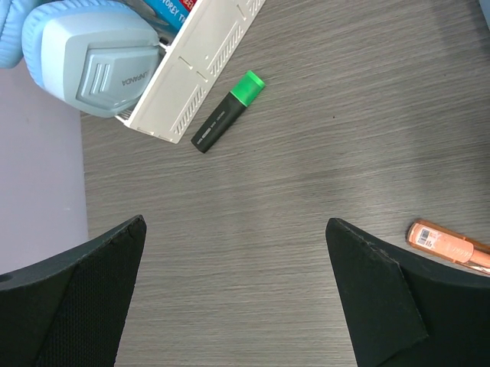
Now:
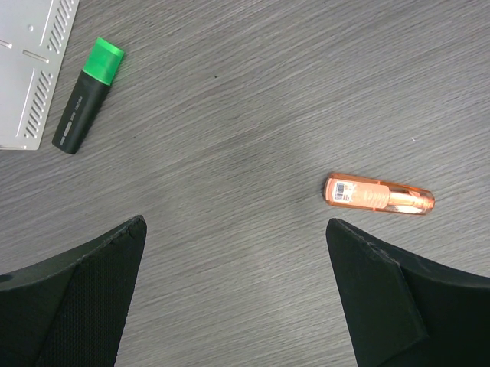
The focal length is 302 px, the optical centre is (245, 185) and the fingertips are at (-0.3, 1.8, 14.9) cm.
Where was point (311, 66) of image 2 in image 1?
[420, 125]
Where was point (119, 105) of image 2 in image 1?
[249, 124]
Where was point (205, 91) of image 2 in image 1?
[322, 127]
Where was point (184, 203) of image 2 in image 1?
[280, 213]
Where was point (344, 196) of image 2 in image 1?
[427, 242]
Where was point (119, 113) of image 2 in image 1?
[247, 129]
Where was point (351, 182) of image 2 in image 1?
[437, 231]
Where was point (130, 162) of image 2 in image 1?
[245, 169]
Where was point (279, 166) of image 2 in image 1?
[371, 202]
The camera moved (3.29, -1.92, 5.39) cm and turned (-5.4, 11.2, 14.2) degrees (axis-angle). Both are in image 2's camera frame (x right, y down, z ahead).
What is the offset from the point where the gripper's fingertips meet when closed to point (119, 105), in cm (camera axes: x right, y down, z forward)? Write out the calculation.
In image 1: (249, 124)
Lens distortion: small
Without the rotation = (249, 124) rotated by (5.4, -11.2, -14.2) degrees = (170, 101)
Parallax in x = 170 - 119 = 51 px
Pixels from centre = 170 - 245 = -75 px
Depth = (focal length * move right - pixels from centre * move ahead) / parallax = (302 * 3.29 - (-75) * 5.39) / 51 = (993.58 - (-404.25)) / 51 = 1397.83 / 51 = 27.4 cm
Right of the camera = (x - centre x) * depth / focal length = (119 - 245) * 27.4 / 302 = -11.4 cm
Down from the camera = (y - centre y) * depth / focal length = (105 - 185) * 27.4 / 302 = -7.3 cm
Offset = (right, down, depth) - fingertips = (-11.4, -7.3, 27.4) - (-0.3, 1.8, 14.9) = (-11.1, -9.1, 12.5) cm
Between the fingers? no
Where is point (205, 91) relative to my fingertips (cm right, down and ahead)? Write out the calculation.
In image 1: (322, 127)
Lens distortion: small
Without the rotation = (322, 127) rotated by (5.4, -11.2, -14.2) degrees = (243, 89)
Parallax in x = 243 - 205 = 38 px
Pixels from centre = 243 - 245 = -2 px
Depth = (focal length * move right - pixels from centre * move ahead) / parallax = (302 * 3.29 - (-2) * 5.39) / 38 = (993.58 - (-10.78)) / 38 = 1004.36 / 38 = 26.4 cm
Right of the camera = (x - centre x) * depth / focal length = (205 - 245) * 26.4 / 302 = -3.5 cm
Down from the camera = (y - centre y) * depth / focal length = (91 - 185) * 26.4 / 302 = -8.2 cm
Offset = (right, down, depth) - fingertips = (-3.5, -8.2, 26.4) - (-0.3, 1.8, 14.9) = (-3.2, -10.0, 11.5) cm
Between the fingers? no
